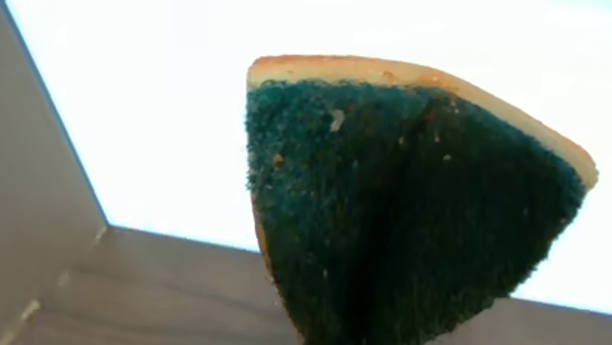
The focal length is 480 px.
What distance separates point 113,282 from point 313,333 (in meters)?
0.592

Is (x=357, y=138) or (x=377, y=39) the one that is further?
(x=377, y=39)

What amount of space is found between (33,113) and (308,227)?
0.544 meters

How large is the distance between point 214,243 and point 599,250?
45.2 cm

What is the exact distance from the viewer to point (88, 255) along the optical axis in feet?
2.099

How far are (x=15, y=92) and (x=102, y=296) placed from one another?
0.245 meters

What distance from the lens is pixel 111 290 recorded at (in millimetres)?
594

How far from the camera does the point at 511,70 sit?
1.184ft

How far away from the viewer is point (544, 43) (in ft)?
1.127

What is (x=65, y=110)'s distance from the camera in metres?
0.551

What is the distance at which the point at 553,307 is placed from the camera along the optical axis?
0.526 meters

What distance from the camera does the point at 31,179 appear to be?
545 mm

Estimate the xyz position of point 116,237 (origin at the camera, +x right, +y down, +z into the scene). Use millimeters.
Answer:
(-247, 86, 661)

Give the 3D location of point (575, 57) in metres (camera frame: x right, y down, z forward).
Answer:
(0.203, -0.087, 0.342)

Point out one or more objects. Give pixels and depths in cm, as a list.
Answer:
- sponge (397, 219): 6.8 cm

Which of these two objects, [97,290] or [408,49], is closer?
[408,49]

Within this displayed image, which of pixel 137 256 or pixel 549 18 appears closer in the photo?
pixel 549 18

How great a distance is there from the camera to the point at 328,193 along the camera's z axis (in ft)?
0.221
